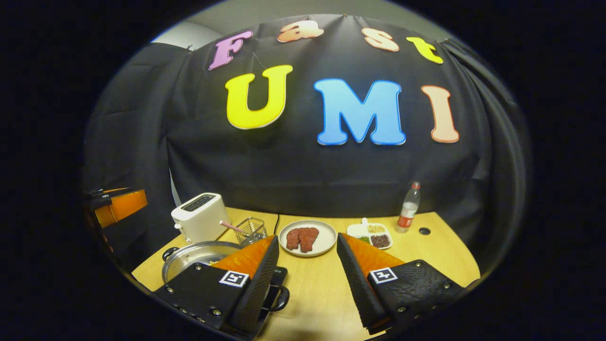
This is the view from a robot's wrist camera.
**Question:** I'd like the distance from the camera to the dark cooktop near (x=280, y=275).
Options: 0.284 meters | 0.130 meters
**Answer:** 0.284 meters

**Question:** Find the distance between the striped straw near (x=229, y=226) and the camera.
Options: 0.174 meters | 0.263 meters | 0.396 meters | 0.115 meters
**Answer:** 0.396 meters

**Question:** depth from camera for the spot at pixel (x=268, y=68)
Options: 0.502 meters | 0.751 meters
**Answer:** 0.502 meters

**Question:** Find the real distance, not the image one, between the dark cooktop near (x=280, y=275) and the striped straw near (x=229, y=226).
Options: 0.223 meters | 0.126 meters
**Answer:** 0.223 meters

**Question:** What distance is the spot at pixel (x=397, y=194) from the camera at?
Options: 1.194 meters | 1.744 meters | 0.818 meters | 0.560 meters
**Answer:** 0.560 meters

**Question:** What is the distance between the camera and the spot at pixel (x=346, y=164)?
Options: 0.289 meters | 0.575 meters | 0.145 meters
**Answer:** 0.575 meters

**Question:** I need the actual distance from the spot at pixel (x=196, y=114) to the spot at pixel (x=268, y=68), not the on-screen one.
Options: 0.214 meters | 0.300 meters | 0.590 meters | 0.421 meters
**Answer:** 0.421 meters

